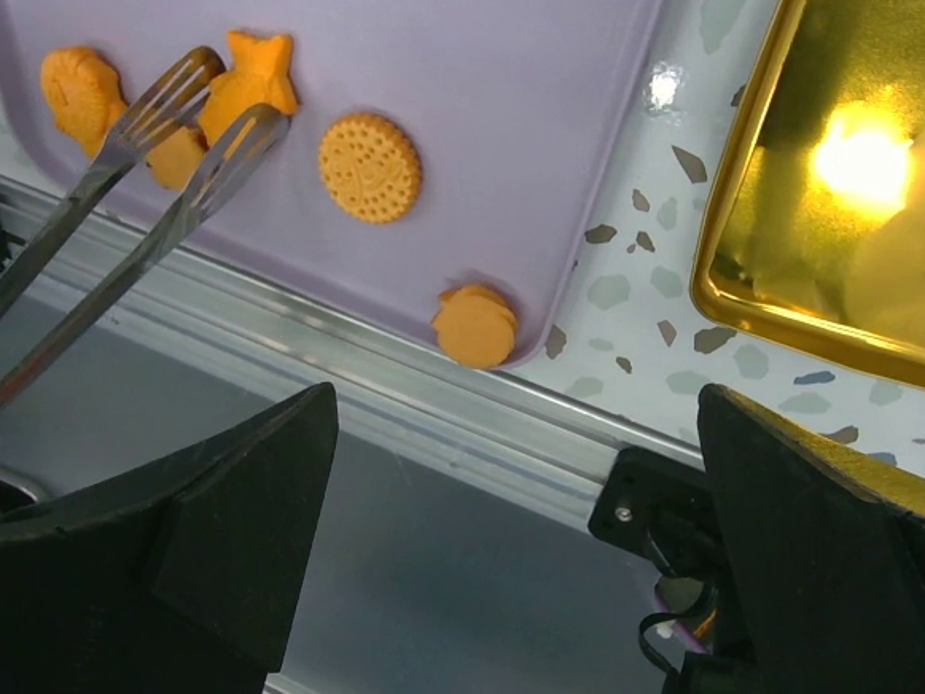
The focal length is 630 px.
Compared with the lavender tray located at column 497, row 42, the gold tray located at column 862, row 233 sits to the right in the photo.
The vertical direction in the picture that takes the lavender tray located at column 497, row 42 to the gold tray located at column 862, row 233 is down.
